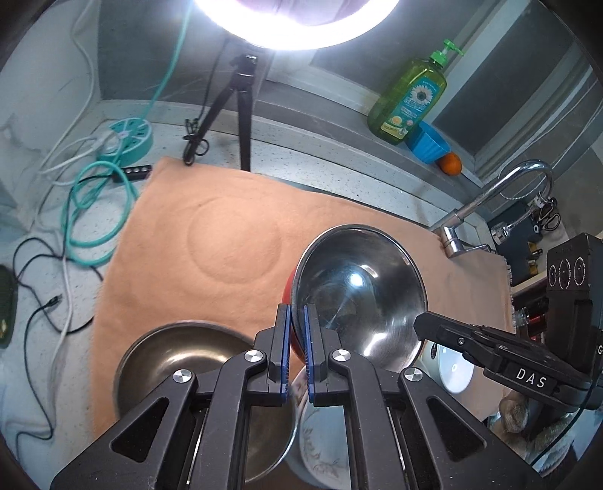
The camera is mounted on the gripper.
The surface at column 143, row 165 appears at a camera distance of 29.2 cm.
The range from the camera to the surface at column 290, row 132 is 40.6 cm.
Measured from the camera, the farther of the surface at column 374, row 156 and the surface at column 453, row 299 is the surface at column 374, row 156.
In this image, the depth of the surface at column 350, row 68 is roughly 38.5 cm.
distance from the surface at column 374, row 156 to the surface at column 350, row 68 is roughly 21.5 cm
The camera sees the surface at column 363, row 152 at a depth of 45.0 cm.
As the crow flies, the surface at column 363, row 152 to the surface at column 143, row 165 is 42.5 cm.
